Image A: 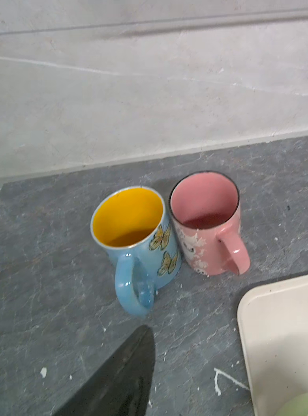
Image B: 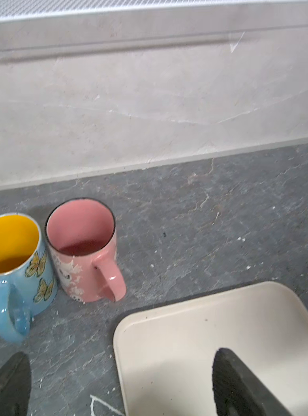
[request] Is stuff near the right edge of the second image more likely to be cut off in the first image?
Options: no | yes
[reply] yes
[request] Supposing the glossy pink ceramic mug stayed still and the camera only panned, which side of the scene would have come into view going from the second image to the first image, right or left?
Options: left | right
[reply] left
